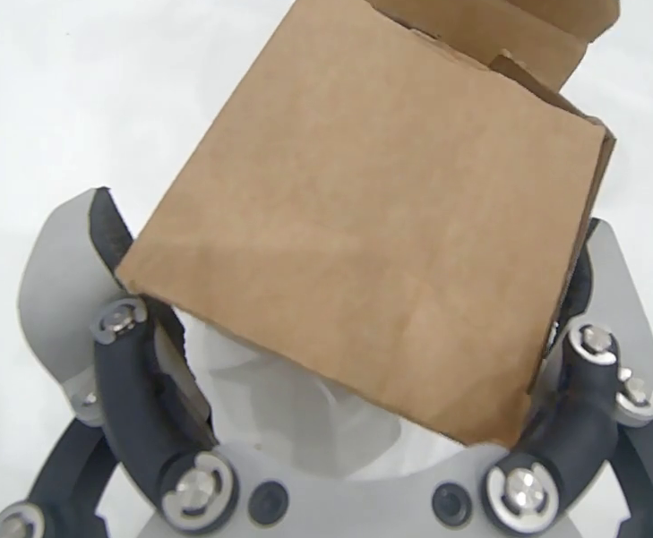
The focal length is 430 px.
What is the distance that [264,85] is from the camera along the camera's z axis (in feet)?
0.302

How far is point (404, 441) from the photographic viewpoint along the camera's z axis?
0.156 m

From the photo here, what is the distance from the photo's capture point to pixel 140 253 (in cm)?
8.7

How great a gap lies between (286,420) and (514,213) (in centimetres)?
10.4

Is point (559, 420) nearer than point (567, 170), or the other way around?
point (559, 420)

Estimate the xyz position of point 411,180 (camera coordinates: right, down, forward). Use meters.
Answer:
(0.018, -0.019, 0.089)

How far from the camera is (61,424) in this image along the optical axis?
144 mm

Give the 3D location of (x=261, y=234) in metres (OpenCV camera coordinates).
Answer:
(-0.012, -0.007, 0.083)

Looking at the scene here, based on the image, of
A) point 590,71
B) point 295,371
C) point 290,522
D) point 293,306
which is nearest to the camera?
point 290,522

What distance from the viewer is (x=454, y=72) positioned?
97 millimetres

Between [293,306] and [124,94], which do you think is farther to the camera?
[124,94]

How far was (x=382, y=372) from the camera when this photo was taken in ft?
0.272

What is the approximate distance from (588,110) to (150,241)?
224 millimetres

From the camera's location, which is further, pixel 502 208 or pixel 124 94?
pixel 124 94

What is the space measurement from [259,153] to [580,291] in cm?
7.8

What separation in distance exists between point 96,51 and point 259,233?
151mm

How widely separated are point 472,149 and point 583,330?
0.147ft

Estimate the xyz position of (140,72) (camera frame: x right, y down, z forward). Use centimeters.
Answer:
(-7.9, -8.2, 17.6)

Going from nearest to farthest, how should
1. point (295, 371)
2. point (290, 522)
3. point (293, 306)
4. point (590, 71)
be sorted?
1. point (290, 522)
2. point (293, 306)
3. point (295, 371)
4. point (590, 71)

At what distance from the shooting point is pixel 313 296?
82mm

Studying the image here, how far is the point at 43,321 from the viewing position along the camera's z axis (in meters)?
0.086

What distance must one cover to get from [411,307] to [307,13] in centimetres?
7.5

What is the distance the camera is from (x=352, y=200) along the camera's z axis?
0.283 feet
